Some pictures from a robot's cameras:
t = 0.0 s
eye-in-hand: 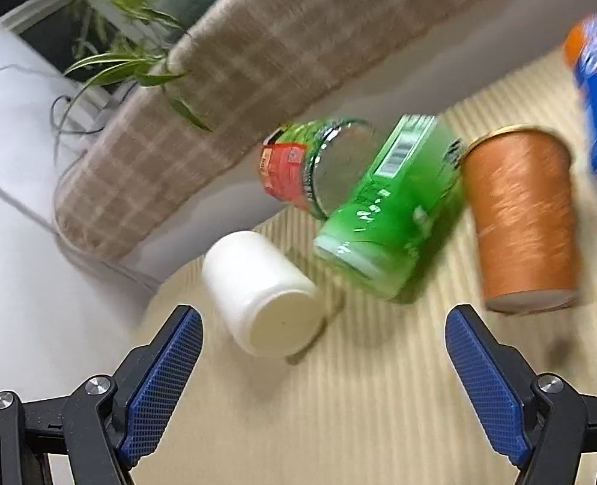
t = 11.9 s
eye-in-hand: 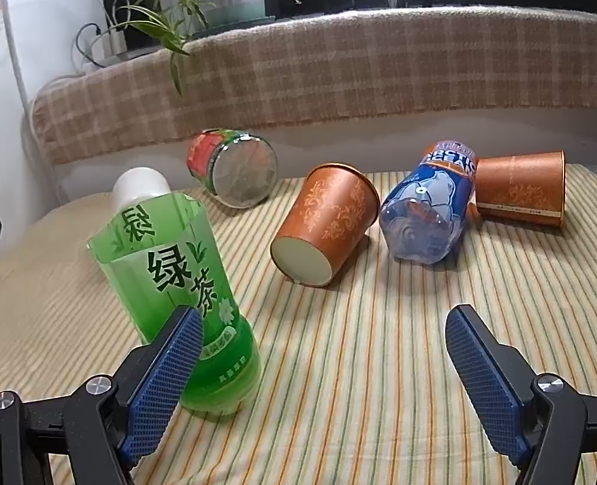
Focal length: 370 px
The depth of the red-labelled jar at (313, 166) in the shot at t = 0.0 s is 0.255 meters.
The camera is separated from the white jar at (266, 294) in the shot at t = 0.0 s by 0.243 meters.
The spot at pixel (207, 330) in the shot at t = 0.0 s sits 0.384 meters from the camera.
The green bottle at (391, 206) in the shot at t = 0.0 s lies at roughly 0.218 meters from the camera.
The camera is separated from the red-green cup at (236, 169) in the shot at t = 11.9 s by 0.385 meters.
